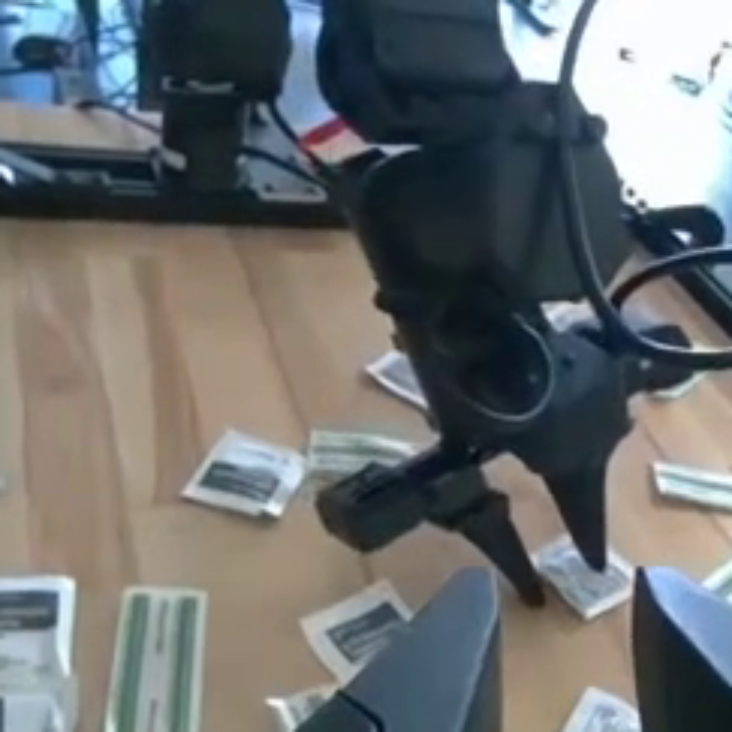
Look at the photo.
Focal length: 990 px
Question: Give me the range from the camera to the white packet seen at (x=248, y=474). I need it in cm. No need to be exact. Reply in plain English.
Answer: 50 cm from the camera.

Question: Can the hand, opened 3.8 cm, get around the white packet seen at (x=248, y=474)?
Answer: Nope

